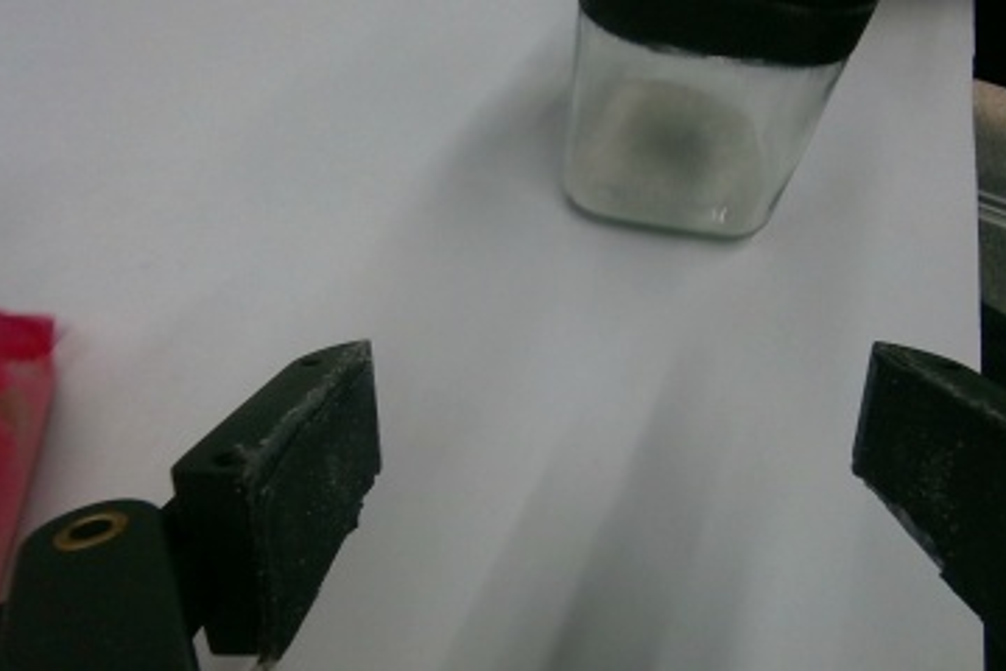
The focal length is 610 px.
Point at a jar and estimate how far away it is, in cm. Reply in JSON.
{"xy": [705, 76], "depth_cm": 15.4}
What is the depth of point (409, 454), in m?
0.15
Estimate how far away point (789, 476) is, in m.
0.16
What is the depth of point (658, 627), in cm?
13.7
